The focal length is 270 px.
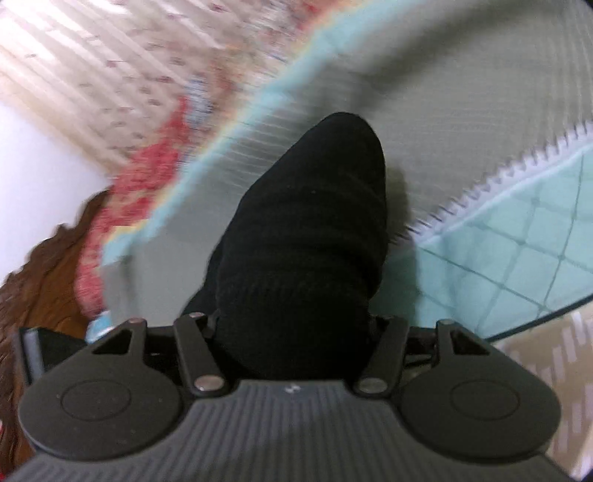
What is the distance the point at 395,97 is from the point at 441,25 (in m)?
0.114

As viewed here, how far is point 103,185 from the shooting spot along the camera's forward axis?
125.4 cm

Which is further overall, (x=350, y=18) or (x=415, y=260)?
(x=350, y=18)

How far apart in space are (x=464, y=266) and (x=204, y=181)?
1.457 feet

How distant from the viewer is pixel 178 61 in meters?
0.878

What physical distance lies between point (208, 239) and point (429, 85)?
0.421 metres

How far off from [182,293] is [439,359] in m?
0.524

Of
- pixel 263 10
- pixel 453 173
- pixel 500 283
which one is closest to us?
pixel 500 283

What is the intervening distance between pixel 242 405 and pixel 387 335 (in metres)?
0.051

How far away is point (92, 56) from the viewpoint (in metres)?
0.800

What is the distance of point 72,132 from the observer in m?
1.080

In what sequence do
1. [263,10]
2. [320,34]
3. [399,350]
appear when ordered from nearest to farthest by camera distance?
[399,350]
[320,34]
[263,10]

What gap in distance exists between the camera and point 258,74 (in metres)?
0.492

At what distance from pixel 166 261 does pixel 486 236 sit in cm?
60.0

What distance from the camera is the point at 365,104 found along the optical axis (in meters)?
0.291

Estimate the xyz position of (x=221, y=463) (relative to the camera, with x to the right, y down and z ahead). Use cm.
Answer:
(-1.2, 3.7, 3.4)

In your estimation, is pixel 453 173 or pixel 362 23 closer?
pixel 453 173

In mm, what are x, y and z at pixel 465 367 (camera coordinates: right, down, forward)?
(44, 33, 55)

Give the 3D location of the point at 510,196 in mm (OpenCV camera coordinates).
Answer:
(132, -26, 128)

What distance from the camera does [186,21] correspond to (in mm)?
751

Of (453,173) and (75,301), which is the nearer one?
(453,173)

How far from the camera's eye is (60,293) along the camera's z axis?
0.830 metres

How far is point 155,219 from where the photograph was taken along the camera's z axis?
644 mm
